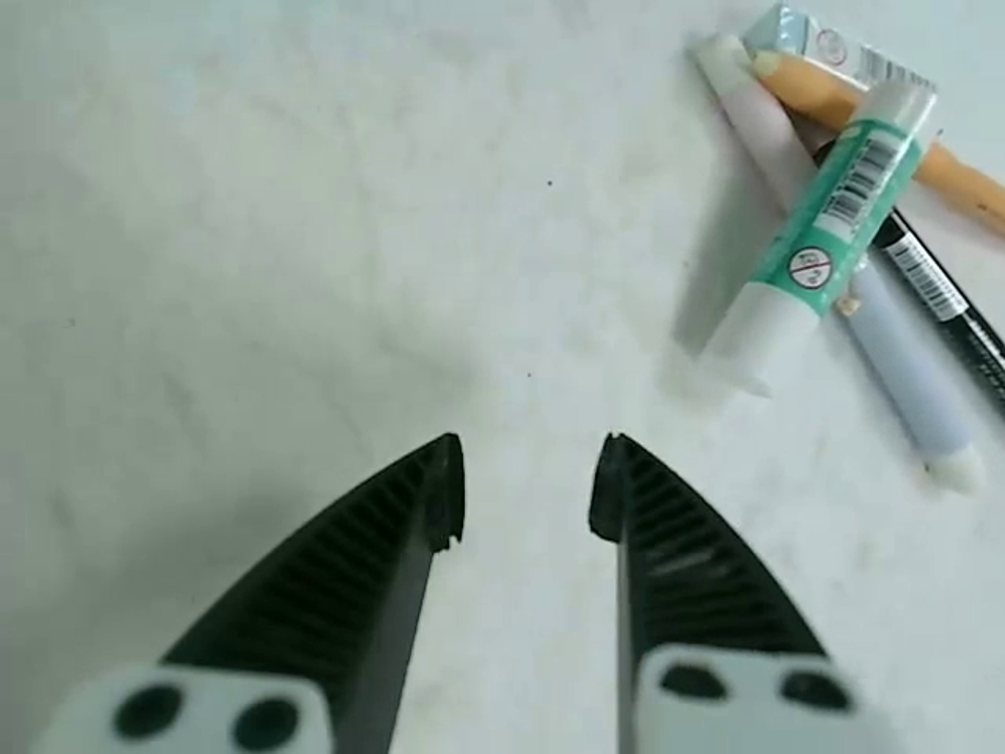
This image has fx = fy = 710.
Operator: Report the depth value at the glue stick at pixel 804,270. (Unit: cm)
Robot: 16.6 cm
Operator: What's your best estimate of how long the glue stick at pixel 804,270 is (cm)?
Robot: 8.6 cm
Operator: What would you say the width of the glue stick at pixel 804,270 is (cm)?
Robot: 2.0 cm
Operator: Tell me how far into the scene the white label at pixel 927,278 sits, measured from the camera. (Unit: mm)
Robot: 203 mm
